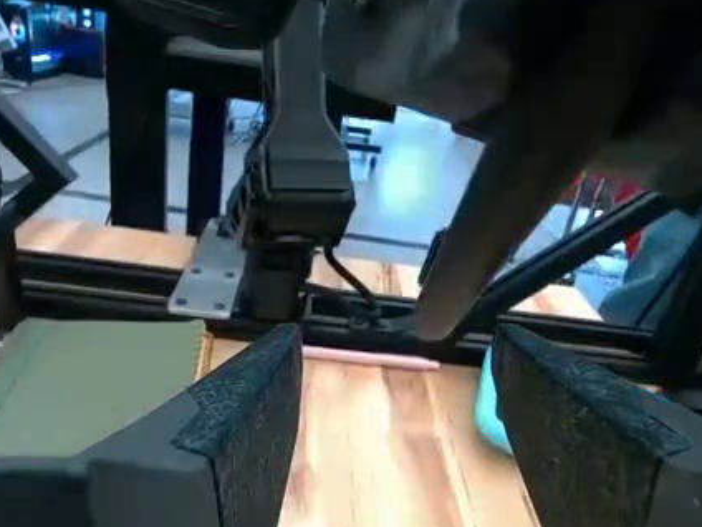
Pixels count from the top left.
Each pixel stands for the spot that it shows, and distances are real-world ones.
**Let me check the distance from point <312, 58> to point <181, 413>. Round it.**
My estimate is 0.36m.

**For the log: distance between point <456, 381> and point <351, 362>? Round it.**
Around 0.09m, point to point.

**What's the distance to point <201, 48> from the camera position? Round it.**
Roughly 0.65m from the viewpoint.

**Tell me: point <595, 489> or point <456, 381>, which is nearer the camera?**
Looks like point <595, 489>.

**Tell me if point <312, 58> is nearer to the camera than 0.2m.**
no

**Estimate the camera's range to point <10, 65>. Round it.**
Its depth is about 3.28m.

